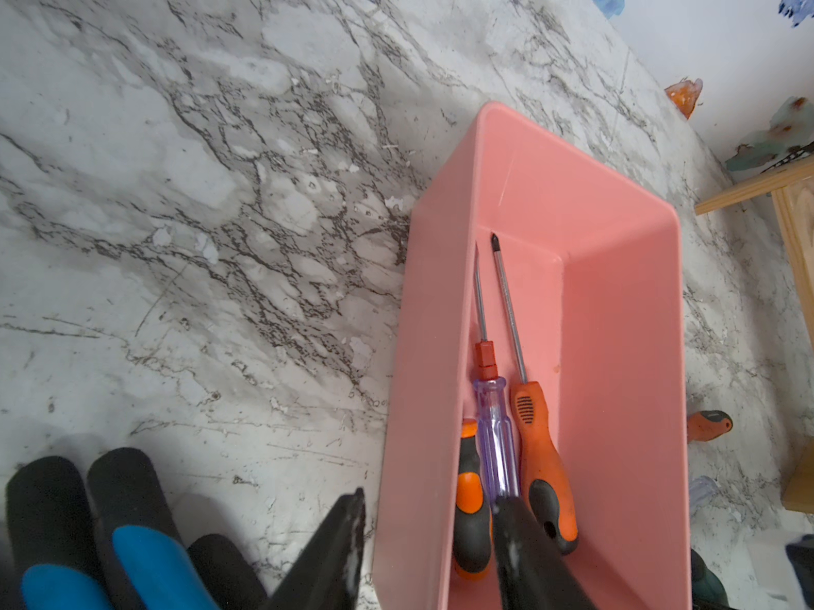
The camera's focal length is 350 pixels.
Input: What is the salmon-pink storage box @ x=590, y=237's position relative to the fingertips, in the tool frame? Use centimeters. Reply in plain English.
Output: The end effector reaches the salmon-pink storage box @ x=590, y=237 with its fingertips after moving 11.0 centimeters to the right, 2.6 centimeters up and 17.0 centimeters forward.
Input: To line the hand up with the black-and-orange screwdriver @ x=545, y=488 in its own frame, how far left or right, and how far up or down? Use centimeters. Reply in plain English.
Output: The in-plane displacement from the gripper axis to the black-and-orange screwdriver @ x=545, y=488 amounts to 7.0 centimeters to the right and 9.2 centimeters down.
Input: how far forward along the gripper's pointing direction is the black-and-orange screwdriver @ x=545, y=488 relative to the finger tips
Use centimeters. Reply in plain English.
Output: Along the gripper's pointing direction, the black-and-orange screwdriver @ x=545, y=488 lies ahead of the fingertips by 8.0 centimeters.
